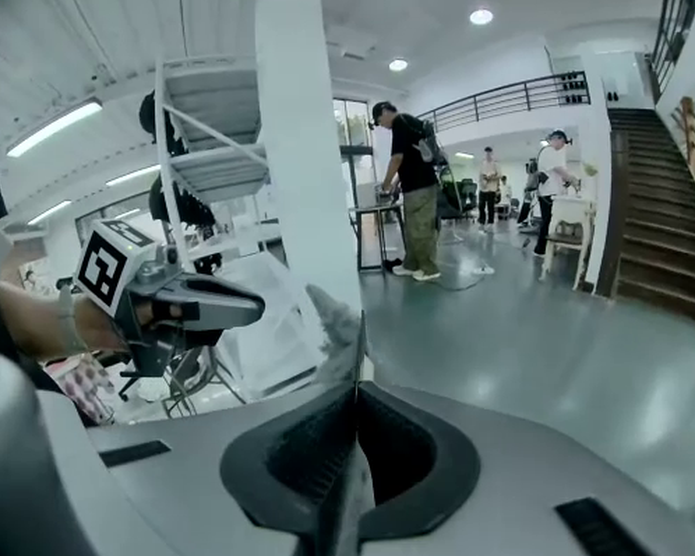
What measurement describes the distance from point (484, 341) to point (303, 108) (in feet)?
4.600

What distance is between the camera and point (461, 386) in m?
0.823

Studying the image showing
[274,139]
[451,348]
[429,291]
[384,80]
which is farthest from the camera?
[384,80]

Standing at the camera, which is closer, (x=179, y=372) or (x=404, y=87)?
(x=179, y=372)

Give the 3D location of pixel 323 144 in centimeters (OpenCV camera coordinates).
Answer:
(-9.6, -48.3, 69.2)

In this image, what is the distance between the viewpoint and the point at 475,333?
111.3cm

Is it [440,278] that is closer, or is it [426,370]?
[426,370]

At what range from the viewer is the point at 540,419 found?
52.9 centimetres

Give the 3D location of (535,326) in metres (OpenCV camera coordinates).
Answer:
(1.132, 0.299, 0.984)

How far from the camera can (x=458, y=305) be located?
56.11 inches

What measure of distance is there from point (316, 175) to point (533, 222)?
3.840 meters

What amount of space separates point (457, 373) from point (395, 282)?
1.205m

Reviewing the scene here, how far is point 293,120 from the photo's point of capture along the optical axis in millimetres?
632

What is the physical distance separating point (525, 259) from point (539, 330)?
1316 mm

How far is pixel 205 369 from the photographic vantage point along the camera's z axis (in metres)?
1.090

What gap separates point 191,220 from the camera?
1.231 metres

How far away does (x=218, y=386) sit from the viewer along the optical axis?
1486mm

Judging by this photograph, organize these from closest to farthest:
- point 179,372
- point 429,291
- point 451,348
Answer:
point 179,372 < point 451,348 < point 429,291

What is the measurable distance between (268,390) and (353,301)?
0.836 meters

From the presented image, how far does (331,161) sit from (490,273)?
1808 mm

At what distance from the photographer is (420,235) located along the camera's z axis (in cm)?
170.8

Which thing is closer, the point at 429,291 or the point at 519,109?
the point at 429,291

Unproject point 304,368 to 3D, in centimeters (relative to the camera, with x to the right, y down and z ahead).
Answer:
(-28.7, 59.3, 133.3)
